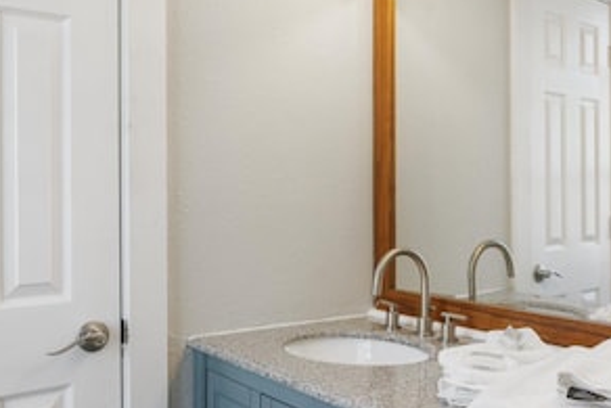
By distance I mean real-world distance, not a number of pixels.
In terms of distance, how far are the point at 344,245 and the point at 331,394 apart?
33.0 inches

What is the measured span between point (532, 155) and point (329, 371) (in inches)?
29.2

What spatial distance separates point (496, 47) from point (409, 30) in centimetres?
32

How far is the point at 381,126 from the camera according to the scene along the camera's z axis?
213 centimetres

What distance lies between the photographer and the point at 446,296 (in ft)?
6.25

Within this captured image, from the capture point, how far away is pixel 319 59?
2.07 m

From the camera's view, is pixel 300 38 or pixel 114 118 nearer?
pixel 114 118

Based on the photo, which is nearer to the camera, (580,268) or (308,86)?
(580,268)

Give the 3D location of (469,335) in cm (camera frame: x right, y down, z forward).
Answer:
(42, 34, 176)

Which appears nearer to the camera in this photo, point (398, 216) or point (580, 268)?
point (580, 268)

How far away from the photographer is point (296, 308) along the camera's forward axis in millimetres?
1986

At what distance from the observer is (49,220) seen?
5.25ft

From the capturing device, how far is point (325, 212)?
2059mm

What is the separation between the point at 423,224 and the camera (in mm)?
2013

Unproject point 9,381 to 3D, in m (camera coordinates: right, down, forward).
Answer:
(-0.62, 0.38, 1.53)

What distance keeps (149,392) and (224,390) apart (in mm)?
184

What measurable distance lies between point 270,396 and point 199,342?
35 cm

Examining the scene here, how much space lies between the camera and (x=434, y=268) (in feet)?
6.44

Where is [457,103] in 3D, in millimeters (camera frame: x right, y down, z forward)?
(421, -272, 1956)

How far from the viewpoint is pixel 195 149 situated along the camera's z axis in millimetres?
1834

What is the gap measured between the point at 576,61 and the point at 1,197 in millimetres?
1286
